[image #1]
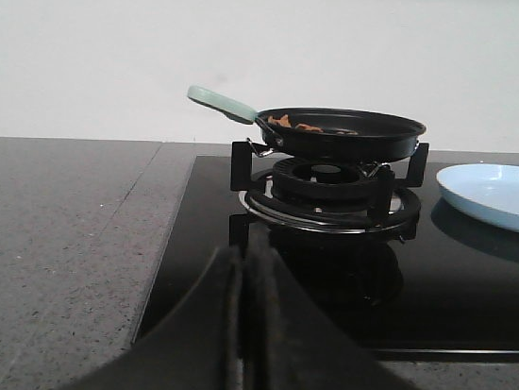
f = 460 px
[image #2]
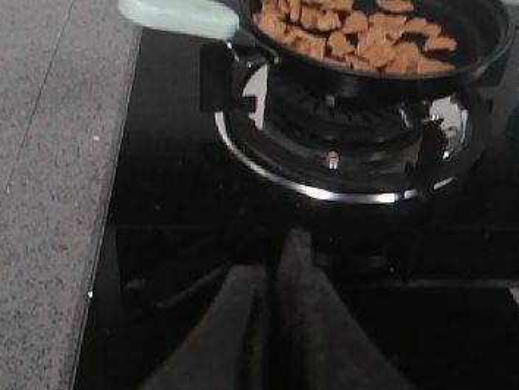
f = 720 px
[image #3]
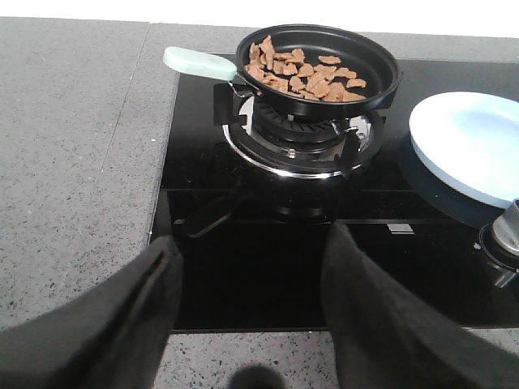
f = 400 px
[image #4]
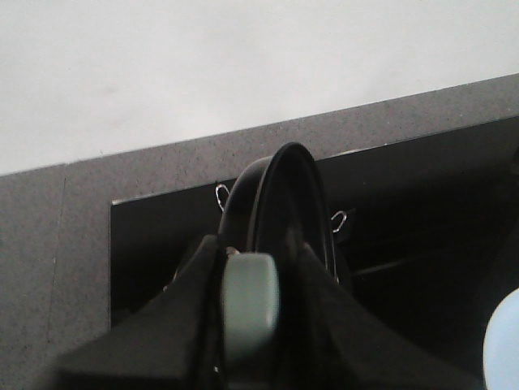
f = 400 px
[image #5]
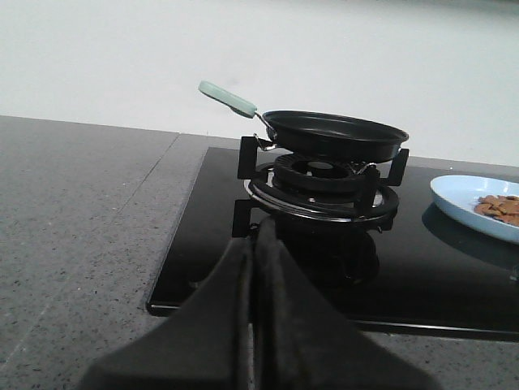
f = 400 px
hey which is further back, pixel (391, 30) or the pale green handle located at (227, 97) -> Pixel (391, 30) is the farther one.
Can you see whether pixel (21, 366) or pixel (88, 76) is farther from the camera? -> pixel (88, 76)
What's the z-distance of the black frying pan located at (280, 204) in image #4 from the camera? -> Close to 22.4 centimeters.
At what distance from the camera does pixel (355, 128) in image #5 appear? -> Somewhere near 52.2 centimeters.
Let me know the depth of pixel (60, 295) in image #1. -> 30.5 centimeters or so.
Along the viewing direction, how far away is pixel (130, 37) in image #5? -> I'd estimate 67.0 centimeters.
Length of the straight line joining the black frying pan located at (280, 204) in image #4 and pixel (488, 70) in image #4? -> The distance is about 60.6 centimeters.
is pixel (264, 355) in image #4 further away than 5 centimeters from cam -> Yes.
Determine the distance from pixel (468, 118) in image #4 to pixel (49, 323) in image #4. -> About 61.6 centimeters.
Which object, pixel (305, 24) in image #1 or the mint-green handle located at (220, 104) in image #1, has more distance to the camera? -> The more distant is pixel (305, 24) in image #1.
